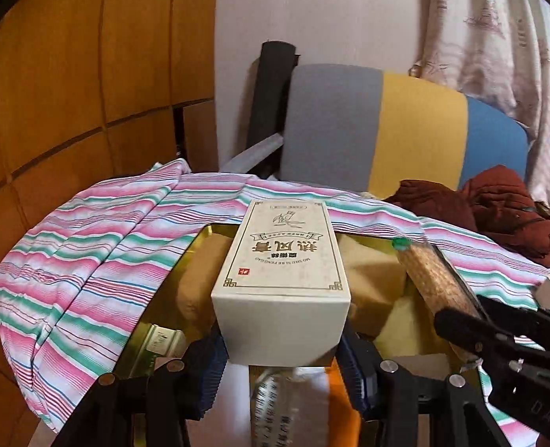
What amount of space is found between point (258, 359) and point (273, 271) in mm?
45

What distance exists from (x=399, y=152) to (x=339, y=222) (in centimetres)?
65.3

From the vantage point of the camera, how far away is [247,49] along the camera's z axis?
105.6 centimetres

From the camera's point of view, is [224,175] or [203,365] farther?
[224,175]

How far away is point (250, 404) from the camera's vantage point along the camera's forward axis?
0.349ft

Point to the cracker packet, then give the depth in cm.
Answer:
(432, 283), 12.3 cm

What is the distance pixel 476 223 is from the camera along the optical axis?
41.5cm

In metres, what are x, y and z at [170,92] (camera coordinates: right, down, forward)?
(-0.461, -0.593, 0.893)

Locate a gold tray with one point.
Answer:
(206, 232)

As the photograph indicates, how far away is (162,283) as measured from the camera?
0.200 metres

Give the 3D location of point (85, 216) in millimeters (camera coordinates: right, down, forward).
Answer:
(-409, -30, 408)

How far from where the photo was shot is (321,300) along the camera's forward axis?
8.4 cm

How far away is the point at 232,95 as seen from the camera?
1228 millimetres

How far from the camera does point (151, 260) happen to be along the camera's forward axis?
0.977 ft

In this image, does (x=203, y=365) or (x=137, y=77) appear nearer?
(x=203, y=365)

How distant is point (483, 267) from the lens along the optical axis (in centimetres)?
28.4

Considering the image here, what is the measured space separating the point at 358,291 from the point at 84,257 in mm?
380

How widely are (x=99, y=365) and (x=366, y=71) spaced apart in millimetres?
1120

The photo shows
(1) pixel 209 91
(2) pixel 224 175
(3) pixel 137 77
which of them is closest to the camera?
(2) pixel 224 175
